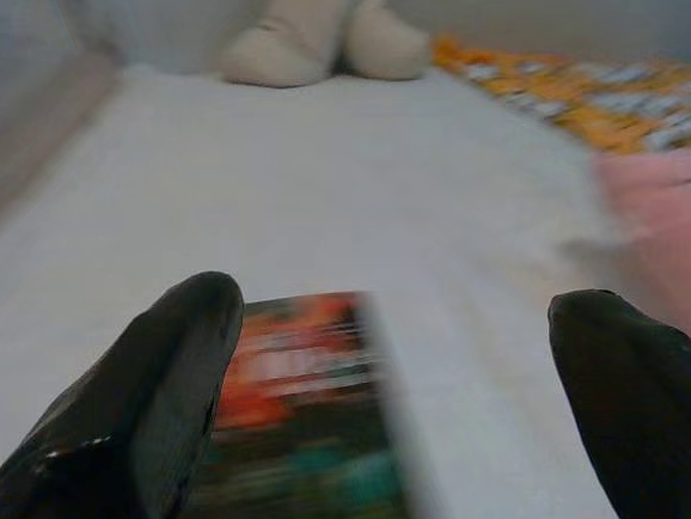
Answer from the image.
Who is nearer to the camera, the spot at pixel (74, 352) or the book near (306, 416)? book near (306, 416)
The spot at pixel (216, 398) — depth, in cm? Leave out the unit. 9.3
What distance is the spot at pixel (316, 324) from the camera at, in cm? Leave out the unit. 36.5
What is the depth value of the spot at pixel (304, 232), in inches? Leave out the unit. 20.4
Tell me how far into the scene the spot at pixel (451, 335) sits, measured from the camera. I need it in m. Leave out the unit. 0.386
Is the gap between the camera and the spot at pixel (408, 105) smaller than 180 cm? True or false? true
